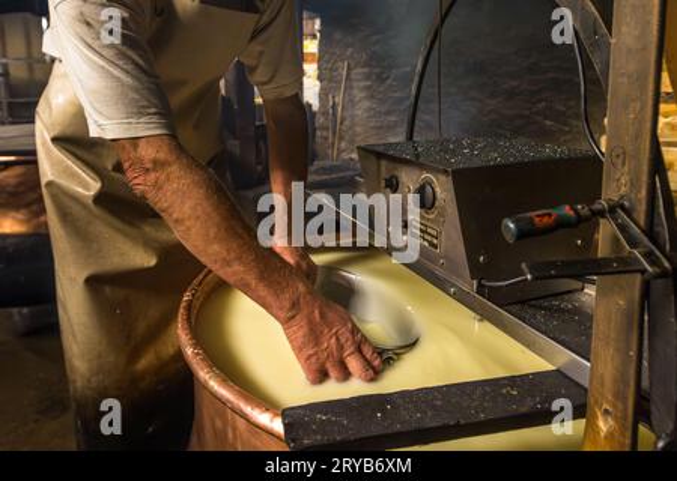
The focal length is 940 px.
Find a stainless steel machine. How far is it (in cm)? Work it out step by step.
Pixel: (482, 208)
Opposite edges: (364, 172), (593, 238)
Size in the image = sqrt((593 - 364)^2 + (238 - 172)^2) = 238 px
Actual size: about 34.9 cm
Distance = focal length * actual size / size in the image = 940 * 34.9 / 238 = 137.8 cm
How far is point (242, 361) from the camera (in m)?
1.40
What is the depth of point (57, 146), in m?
1.66
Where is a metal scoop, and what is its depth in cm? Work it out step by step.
Pixel: (370, 311)
Opposite edges: (321, 266), (412, 346)
Size in the image = sqrt((412 - 321)^2 + (346 - 266)^2) = 121 px
Actual size: about 20.7 cm
Distance = focal length * actual size / size in the image = 940 * 20.7 / 121 = 160.8 cm
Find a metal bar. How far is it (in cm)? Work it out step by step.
Pixel: (429, 414)
Opposite edges: (285, 432), (582, 393)
Size in the image = sqrt((582 - 285)^2 + (432 - 393)^2) = 300 px
Actual size: about 35.9 cm
Distance = focal length * actual size / size in the image = 940 * 35.9 / 300 = 112.5 cm
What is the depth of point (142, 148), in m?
1.31
